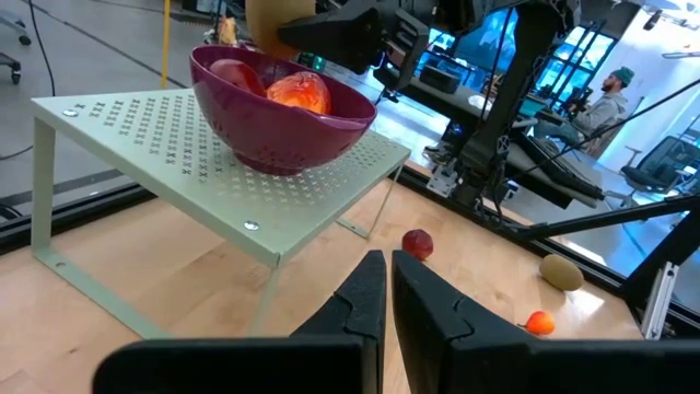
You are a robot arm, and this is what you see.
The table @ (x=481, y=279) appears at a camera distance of 56.5 centimetres.
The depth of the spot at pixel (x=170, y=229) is 41.4 centimetres.
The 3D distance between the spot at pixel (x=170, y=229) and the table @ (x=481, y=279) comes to 45.7 centimetres.
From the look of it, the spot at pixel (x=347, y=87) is 32.8 centimetres from the camera.
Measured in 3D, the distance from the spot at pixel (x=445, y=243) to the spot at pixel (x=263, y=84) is 43.9 centimetres.
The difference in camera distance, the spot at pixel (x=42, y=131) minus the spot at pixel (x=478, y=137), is -42.3 centimetres.
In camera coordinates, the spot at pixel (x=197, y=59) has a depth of 25.7 centimetres.
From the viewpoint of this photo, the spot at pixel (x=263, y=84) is 30.1 centimetres away.
